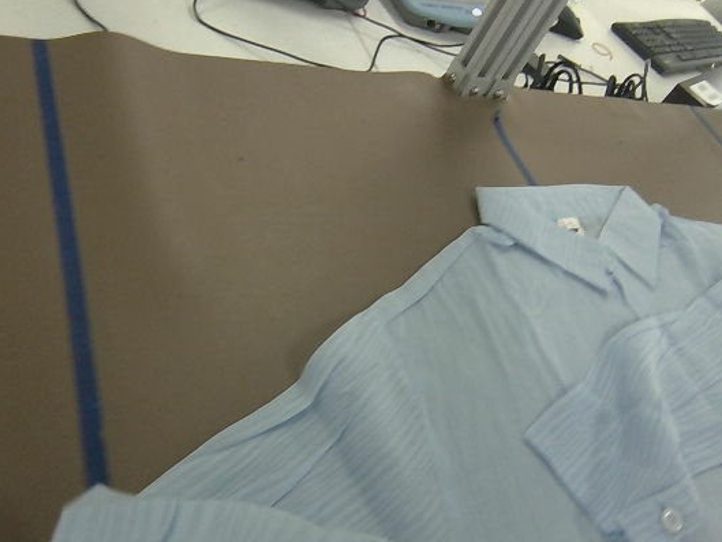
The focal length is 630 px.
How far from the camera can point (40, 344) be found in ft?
1.045

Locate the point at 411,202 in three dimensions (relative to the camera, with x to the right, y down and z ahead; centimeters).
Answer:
(4.0, -5.4, 50.2)

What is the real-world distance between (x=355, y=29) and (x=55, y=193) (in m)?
0.577

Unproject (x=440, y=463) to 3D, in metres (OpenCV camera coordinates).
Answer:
(0.045, 0.110, 0.364)

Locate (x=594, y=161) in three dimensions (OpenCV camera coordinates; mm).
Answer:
(244, -114, 659)

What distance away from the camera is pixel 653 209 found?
2.100 feet

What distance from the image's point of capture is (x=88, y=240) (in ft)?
1.201

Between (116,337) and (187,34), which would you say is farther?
(187,34)

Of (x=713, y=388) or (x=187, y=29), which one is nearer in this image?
(x=713, y=388)

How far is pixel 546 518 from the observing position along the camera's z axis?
0.366 m

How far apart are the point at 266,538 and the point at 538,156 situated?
1.703 ft

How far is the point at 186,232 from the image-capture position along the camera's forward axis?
0.397 meters

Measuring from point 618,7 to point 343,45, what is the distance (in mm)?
829

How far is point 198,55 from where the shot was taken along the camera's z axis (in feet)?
1.673

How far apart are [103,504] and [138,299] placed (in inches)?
6.99

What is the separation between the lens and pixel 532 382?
0.429 meters

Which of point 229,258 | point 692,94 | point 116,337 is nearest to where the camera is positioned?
point 116,337

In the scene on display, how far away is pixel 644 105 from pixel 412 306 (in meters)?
0.550

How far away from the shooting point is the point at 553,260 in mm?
524

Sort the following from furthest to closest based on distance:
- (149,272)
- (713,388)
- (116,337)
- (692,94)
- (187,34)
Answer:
(692,94), (187,34), (713,388), (149,272), (116,337)

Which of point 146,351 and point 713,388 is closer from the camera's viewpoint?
point 146,351

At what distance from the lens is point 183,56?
502 mm

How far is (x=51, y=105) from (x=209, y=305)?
178 millimetres
